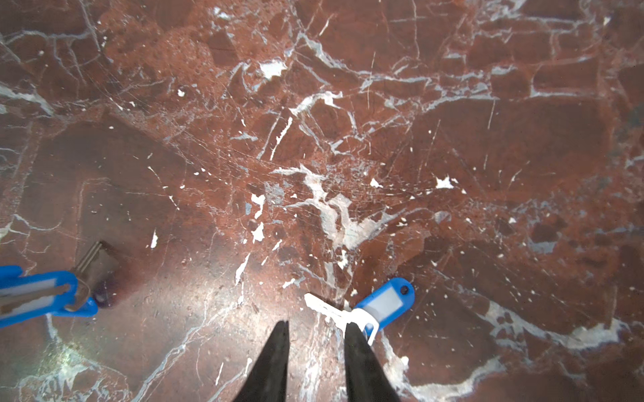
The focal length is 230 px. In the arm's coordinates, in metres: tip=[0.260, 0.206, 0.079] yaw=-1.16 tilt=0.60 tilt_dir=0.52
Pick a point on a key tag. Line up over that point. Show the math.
Key tag: pixel (390, 300)
Spot straight below the gripper: (323, 290)
Gap right in the picture ≈ 0.048 m
Gap up in the picture ≈ -0.006 m
Picture right, in the arm's axes = (cos(yaw), sin(yaw)) = (cos(-1.16), sin(-1.16)) = (0.399, -0.917)
Picture up, in the arm's axes = (-sin(yaw), cos(yaw)) = (0.917, 0.399)
Move = gap right * picture right + gap up * picture up = 0.048 * (0.399, -0.917) + (-0.006) * (0.917, 0.399) = (0.014, -0.046) m
Target = tip + move = (0.260, 0.206) + (0.014, -0.046) = (0.274, 0.160) m
Distance to move = sqrt(0.014^2 + (-0.046)^2) = 0.048 m
Already lined up (within 0.02 m)? 0.048 >= 0.02, so no
